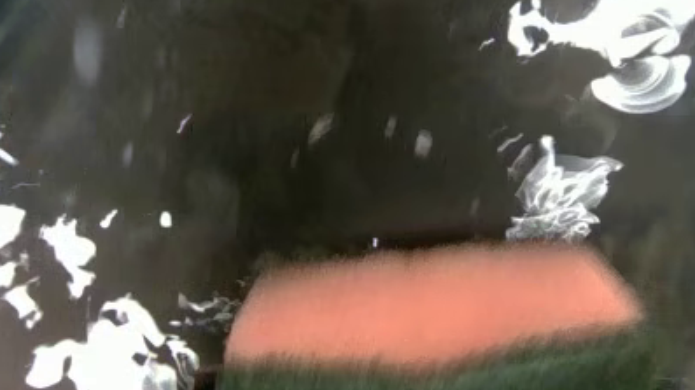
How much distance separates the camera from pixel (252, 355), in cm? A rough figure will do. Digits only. 7
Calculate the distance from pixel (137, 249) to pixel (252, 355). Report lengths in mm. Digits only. 32
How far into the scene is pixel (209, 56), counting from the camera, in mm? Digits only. 86
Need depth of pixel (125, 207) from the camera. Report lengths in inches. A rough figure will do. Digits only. 4
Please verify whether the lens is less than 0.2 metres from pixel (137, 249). Yep.
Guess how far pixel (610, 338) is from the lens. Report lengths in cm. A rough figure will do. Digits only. 7
